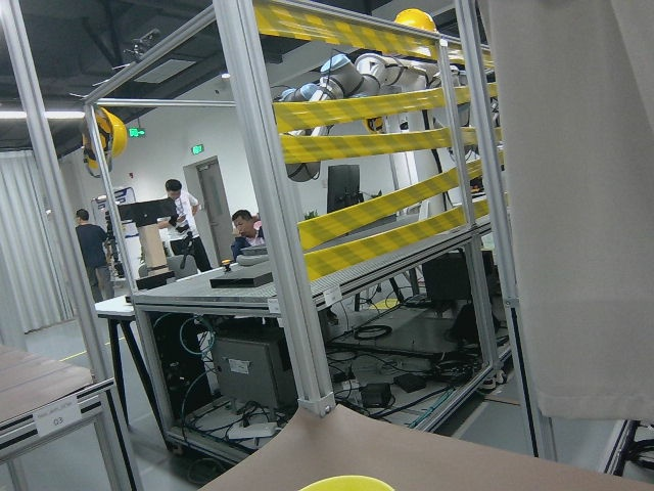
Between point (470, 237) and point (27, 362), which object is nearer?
point (27, 362)

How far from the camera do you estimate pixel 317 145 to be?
5.178 feet

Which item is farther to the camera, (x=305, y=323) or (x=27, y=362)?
(x=27, y=362)

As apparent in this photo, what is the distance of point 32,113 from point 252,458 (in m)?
0.76

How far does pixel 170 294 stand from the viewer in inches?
81.75

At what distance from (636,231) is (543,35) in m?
0.40

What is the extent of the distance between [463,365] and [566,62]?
1827 millimetres

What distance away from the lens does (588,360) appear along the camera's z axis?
36.84 inches

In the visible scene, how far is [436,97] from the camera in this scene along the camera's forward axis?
2207 mm

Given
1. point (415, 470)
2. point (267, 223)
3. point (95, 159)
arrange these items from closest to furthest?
point (415, 470)
point (267, 223)
point (95, 159)

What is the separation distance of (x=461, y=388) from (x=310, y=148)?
1.36m

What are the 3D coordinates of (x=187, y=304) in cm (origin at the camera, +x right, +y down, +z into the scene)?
(-56.0, 22.8, 190.3)

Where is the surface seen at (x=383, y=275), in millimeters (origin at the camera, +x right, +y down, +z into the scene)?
(210, 105, 1763)

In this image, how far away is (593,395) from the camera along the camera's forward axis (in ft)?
3.09

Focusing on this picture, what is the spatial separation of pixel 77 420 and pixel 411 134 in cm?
161.4

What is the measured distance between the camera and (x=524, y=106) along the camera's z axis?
0.91m

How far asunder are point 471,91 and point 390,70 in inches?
48.09

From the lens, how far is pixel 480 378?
2310 millimetres

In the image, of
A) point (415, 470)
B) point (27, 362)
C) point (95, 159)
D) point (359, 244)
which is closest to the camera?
point (415, 470)

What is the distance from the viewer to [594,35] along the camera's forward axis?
0.84 m

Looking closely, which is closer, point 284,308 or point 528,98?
point 284,308

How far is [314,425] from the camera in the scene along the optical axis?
555 mm

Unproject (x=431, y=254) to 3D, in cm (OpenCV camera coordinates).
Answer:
(44.9, 2.9, 203.7)
